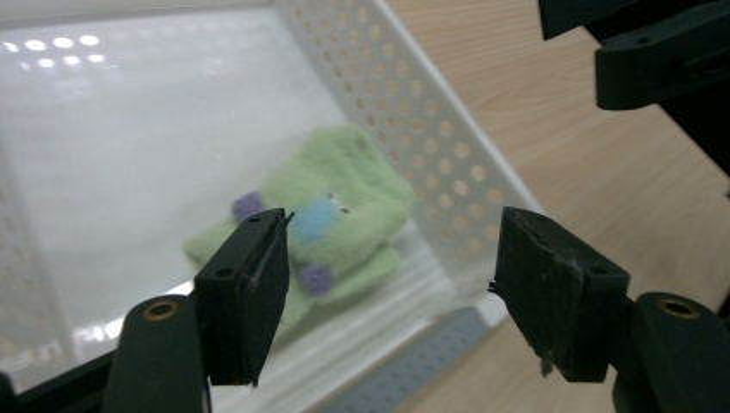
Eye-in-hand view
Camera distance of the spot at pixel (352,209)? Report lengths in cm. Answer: about 19.1 centimeters
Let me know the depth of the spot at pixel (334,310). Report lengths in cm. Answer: about 20.6 centimeters
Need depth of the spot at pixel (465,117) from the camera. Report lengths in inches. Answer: about 7.6 inches
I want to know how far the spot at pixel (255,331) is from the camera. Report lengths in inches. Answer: about 2.9 inches
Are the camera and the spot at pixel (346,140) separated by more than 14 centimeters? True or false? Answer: true
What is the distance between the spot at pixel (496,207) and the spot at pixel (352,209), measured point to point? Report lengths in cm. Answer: about 7.4 centimeters
